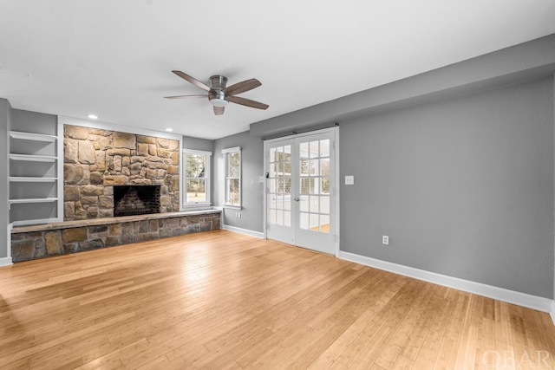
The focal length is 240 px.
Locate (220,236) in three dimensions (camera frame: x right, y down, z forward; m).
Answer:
(-1.28, 1.17, 5.38)

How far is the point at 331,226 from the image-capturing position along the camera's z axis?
3967 mm

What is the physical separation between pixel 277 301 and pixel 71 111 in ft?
15.2

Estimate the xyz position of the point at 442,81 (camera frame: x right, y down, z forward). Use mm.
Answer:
(1773, -1117, 2561)

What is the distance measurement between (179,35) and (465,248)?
3626 millimetres

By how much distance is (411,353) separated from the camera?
5.59ft

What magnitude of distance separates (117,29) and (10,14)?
0.68 metres

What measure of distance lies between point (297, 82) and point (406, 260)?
2697mm

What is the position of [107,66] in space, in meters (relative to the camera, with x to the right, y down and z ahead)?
(-1.80, -1.26, 2.54)

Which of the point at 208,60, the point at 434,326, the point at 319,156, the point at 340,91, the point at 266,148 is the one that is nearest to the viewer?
the point at 434,326

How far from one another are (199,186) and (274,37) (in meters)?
5.03

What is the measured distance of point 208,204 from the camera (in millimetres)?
6539

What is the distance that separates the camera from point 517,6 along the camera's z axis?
170 centimetres

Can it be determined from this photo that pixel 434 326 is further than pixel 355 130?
No

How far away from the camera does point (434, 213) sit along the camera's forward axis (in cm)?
294

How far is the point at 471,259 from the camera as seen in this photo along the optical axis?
8.75ft

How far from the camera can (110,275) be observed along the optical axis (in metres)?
3.12

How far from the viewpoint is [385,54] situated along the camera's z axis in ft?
7.63

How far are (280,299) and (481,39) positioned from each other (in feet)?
10.0

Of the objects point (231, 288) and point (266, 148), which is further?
point (266, 148)

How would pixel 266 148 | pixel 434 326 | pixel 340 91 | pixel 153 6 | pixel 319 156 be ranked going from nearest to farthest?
pixel 153 6, pixel 434 326, pixel 340 91, pixel 319 156, pixel 266 148

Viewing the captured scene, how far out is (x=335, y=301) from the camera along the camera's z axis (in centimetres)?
245

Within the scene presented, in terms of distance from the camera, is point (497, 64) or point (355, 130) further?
point (355, 130)
